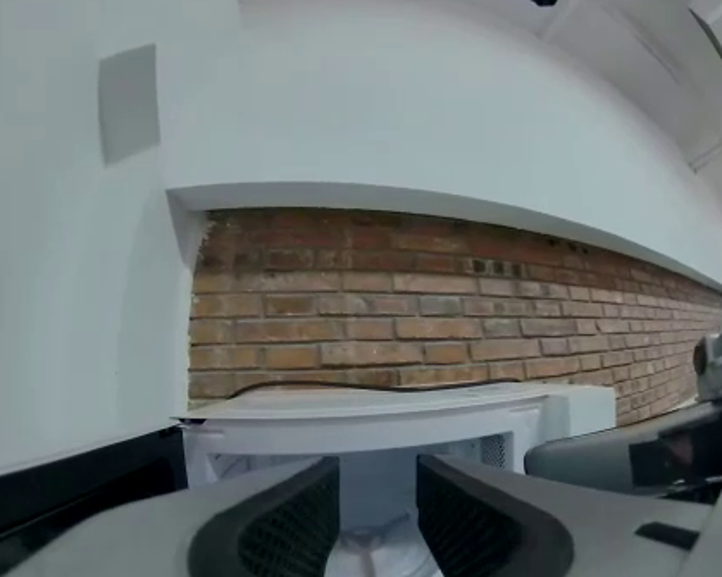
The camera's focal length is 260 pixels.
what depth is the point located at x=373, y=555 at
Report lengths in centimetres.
23.0 centimeters

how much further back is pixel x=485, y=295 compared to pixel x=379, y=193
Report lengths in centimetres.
9.1 centimeters

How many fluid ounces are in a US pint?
16 fluid ounces

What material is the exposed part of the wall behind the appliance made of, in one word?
Brick

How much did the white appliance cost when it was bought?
Can't tell from the photo.

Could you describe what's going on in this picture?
A gripper with two dark, textured fingers is pointed at an open white microwave. Behind the microwave is a brick wall with a dark cable running along it, framed by smooth white wall sections.

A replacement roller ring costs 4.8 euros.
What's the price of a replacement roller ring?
4.8 euros

